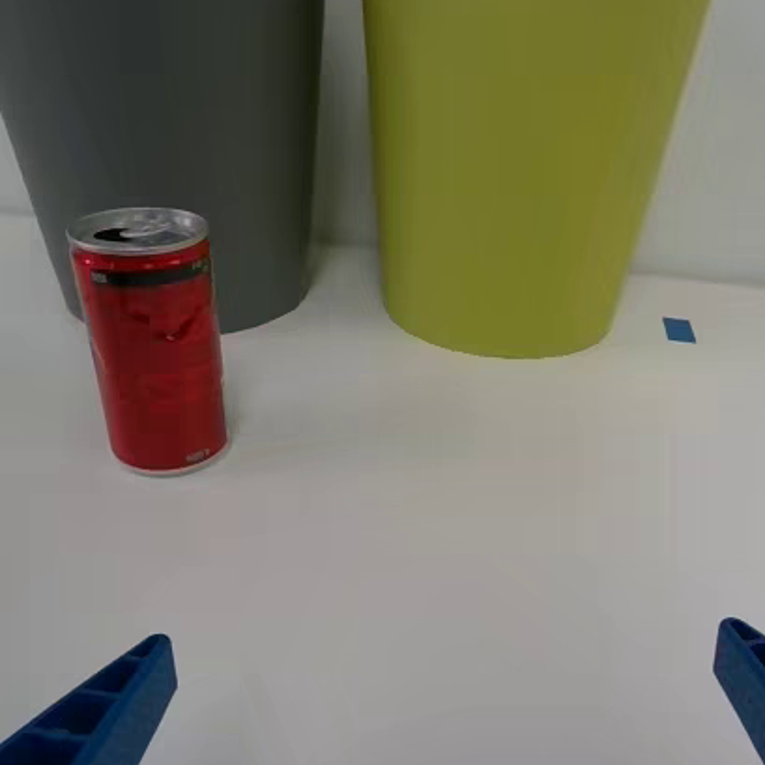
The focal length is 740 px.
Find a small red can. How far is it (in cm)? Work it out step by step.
Location: (152, 341)
Opposite edges: (135, 209), (164, 473)
Span in the image = sqrt((164 - 135)**2 + (473 - 209)**2) = 266 px
True span ~ 11.2 cm
Depth = focal length * true span / span in the image = 740 * 11.2 / 266 = 31.2 cm
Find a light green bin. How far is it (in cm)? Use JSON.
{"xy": [526, 116], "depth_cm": 36.1}
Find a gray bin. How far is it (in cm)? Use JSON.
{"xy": [159, 77], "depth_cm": 35.1}
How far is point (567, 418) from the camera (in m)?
0.393
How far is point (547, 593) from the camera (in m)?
0.281
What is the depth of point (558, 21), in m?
0.333
